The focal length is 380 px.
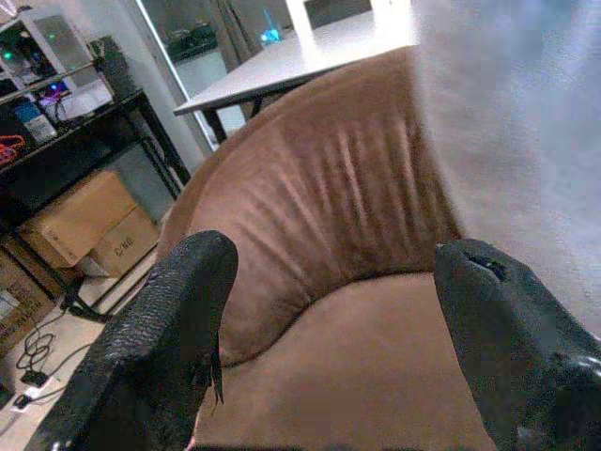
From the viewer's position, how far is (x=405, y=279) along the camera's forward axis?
725 mm

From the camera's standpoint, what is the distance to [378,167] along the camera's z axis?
66.2 centimetres

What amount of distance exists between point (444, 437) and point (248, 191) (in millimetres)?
468

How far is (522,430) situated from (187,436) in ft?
0.199

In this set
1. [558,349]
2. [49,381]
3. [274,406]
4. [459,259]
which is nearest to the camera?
[558,349]

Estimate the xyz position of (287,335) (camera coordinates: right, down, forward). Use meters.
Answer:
(-0.032, 0.202, 0.710)

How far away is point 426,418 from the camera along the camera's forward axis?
0.481 meters

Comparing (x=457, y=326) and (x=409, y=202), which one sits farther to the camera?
(x=409, y=202)

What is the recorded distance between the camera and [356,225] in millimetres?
699

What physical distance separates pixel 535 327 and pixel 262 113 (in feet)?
2.391

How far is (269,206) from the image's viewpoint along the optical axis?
2.251 ft

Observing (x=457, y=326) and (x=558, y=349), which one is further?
(x=457, y=326)

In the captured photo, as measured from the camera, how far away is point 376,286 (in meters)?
0.737

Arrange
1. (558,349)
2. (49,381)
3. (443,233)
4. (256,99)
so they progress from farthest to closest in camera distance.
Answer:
(49,381), (256,99), (443,233), (558,349)

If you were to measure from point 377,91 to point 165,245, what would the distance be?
0.447m

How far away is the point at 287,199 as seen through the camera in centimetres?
69.4

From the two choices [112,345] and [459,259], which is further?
[459,259]

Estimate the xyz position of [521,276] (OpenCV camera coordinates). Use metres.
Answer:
(0.042, 0.010, 0.075)

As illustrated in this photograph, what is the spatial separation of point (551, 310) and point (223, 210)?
2.045ft

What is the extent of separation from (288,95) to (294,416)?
0.561m

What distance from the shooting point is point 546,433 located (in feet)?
0.201

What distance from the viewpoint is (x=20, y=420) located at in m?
1.352

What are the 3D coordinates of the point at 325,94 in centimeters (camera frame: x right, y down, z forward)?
(3.7, -24.0, 69.5)
